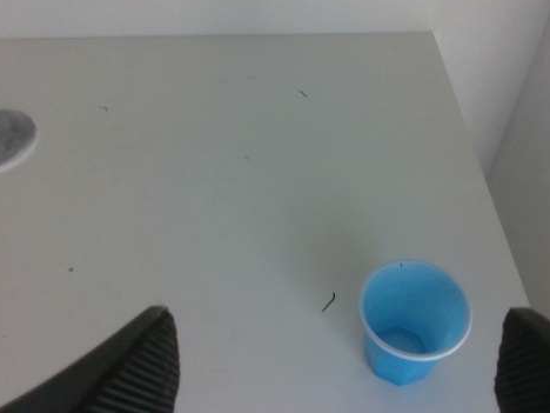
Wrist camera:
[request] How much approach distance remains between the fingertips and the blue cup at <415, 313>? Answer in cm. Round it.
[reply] About 23 cm along the axis.
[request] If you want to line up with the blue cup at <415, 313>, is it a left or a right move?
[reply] Right, judging by the image.
